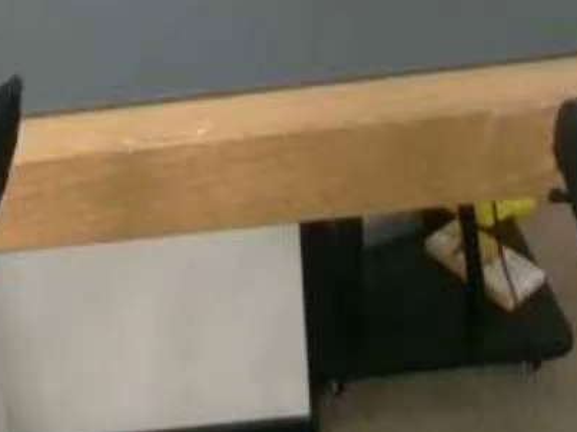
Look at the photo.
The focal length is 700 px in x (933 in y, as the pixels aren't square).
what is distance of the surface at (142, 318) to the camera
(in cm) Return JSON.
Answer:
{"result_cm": 108.8}
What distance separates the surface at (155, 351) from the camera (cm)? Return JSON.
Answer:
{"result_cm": 111.1}
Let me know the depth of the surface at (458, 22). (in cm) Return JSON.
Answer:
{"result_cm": 23.1}
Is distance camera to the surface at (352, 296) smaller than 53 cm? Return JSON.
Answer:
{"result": false}
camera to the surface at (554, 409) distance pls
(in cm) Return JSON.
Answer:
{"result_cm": 119.4}
